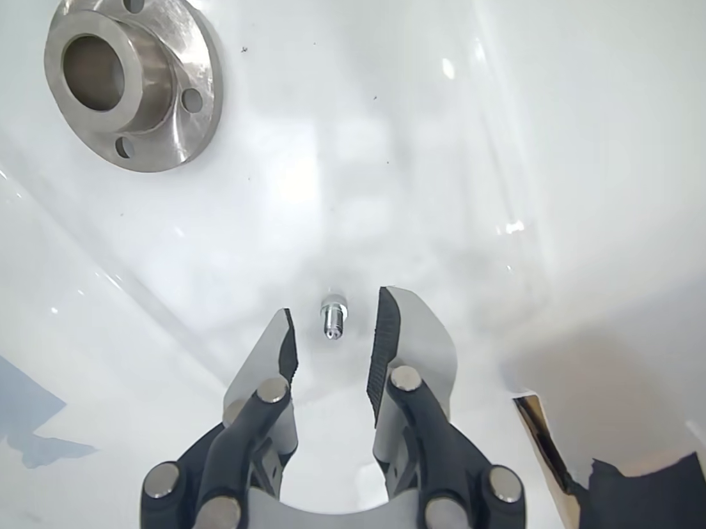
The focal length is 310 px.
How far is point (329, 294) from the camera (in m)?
0.149
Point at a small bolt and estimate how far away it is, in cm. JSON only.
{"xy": [333, 321], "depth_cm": 14.2}
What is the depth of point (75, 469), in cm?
22.6
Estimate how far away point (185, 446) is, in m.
0.208
